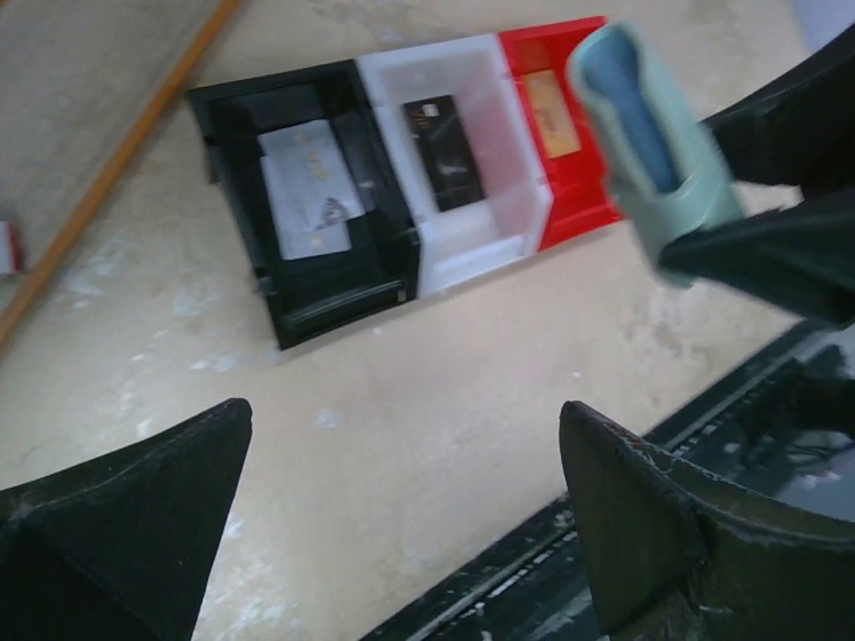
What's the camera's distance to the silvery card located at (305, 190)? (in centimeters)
42.7
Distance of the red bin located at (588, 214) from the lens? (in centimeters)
48.1
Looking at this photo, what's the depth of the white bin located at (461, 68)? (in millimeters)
432
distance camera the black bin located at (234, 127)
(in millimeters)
387
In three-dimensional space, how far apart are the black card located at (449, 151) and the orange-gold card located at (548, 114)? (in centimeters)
12.2
